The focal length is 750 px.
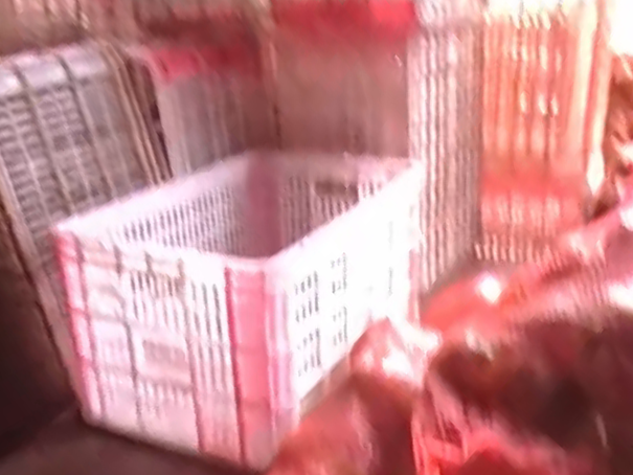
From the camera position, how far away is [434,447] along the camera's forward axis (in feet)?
2.471

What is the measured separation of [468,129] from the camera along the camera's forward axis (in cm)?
146.4

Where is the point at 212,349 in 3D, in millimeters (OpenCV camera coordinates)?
(-124, 136, 900)

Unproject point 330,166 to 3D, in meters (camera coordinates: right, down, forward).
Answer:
(0.026, -0.130, 1.384)

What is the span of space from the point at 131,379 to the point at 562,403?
22.41 inches

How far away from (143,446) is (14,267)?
307 mm

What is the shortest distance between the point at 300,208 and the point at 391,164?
0.789 feet

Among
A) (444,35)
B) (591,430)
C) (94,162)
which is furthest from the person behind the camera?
(444,35)

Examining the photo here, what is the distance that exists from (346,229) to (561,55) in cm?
81.2

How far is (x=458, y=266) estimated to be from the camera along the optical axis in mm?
1540

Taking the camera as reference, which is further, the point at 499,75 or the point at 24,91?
the point at 499,75

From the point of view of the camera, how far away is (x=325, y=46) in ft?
4.547

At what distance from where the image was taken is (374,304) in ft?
3.632

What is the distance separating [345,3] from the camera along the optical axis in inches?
51.18

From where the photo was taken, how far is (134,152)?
1.198m

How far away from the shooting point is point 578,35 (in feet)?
5.015

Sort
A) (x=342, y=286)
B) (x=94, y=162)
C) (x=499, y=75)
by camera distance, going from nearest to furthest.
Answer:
(x=342, y=286) → (x=94, y=162) → (x=499, y=75)

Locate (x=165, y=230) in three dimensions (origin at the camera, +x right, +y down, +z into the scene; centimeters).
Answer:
(-23.1, -1.0, 115.9)

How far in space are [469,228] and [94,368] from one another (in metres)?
0.842

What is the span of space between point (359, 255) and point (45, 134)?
466 millimetres

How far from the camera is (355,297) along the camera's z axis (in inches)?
41.01

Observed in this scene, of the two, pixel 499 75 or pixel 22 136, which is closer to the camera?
pixel 22 136

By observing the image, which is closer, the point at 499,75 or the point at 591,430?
the point at 591,430
